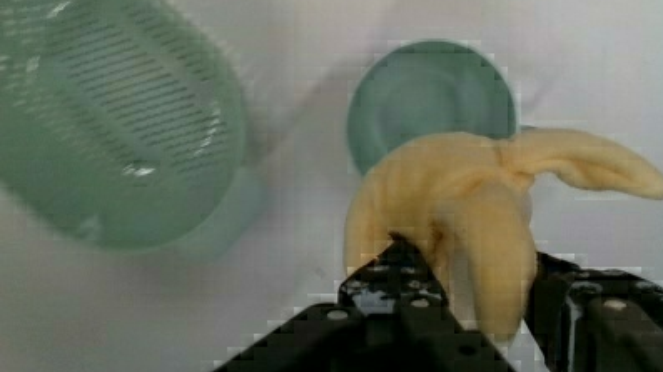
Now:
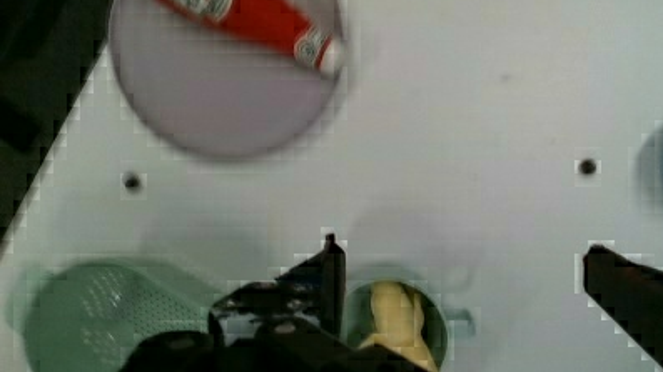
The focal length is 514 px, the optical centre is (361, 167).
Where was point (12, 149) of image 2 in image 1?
out of view
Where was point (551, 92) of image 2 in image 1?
out of view
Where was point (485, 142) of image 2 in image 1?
out of view
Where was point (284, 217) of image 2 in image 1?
out of view
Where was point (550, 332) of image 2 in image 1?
out of view
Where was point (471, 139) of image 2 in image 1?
out of view
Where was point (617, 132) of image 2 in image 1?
out of view
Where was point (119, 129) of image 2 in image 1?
out of view
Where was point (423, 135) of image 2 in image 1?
out of view
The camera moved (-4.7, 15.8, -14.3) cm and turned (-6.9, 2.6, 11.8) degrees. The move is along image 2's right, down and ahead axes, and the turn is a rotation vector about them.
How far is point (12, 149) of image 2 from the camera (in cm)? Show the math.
Match in image 1: out of view, so can't triangulate
Depth: about 119.6 cm
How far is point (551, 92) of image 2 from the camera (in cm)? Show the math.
Match in image 1: out of view, so can't triangulate
Depth: about 51.4 cm
